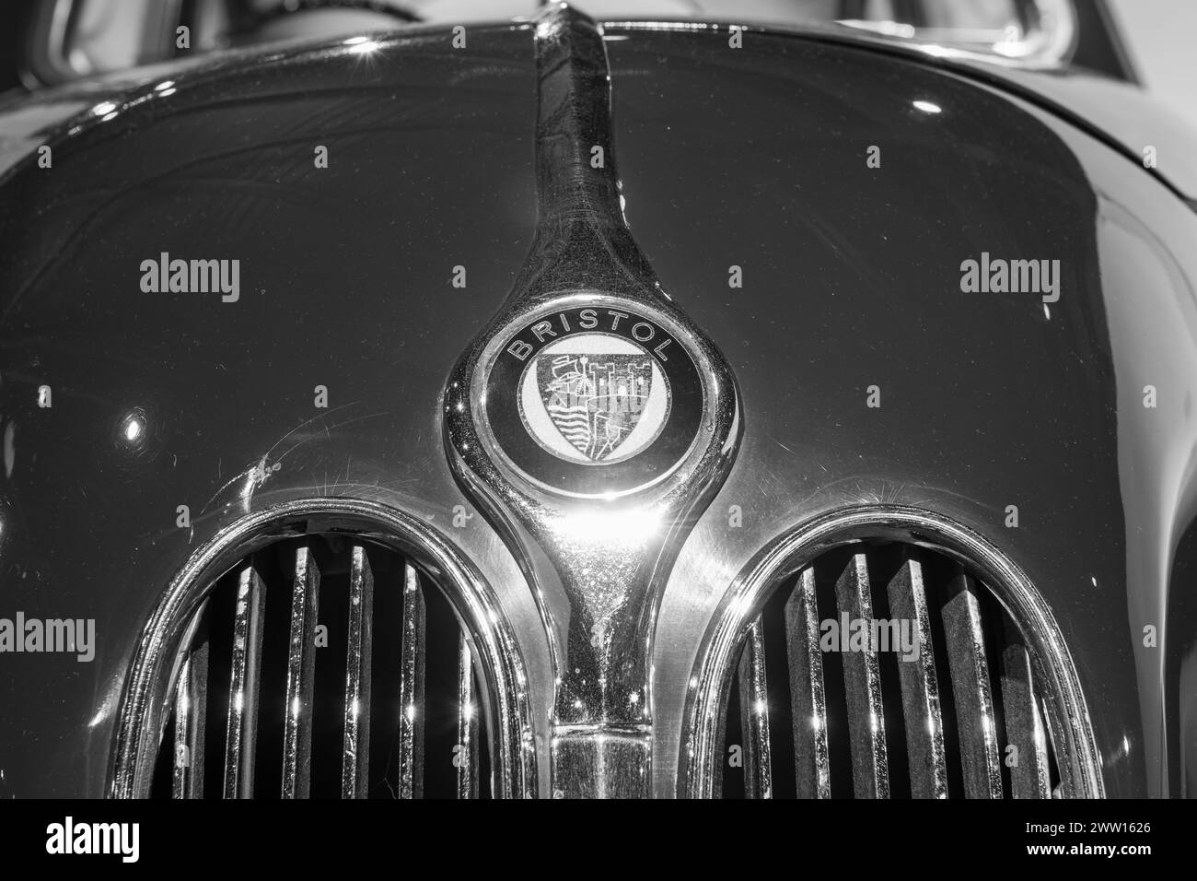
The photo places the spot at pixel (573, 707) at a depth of 48.5 centimeters.
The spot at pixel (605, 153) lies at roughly 56.0 centimeters from the camera.
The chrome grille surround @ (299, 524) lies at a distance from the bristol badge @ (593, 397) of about 9.3 centimeters.
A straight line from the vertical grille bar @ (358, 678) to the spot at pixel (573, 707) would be 6.4 centimeters long.
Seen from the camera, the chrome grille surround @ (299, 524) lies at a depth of 50.9 centimeters.
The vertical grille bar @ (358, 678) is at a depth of 50.0 centimeters.
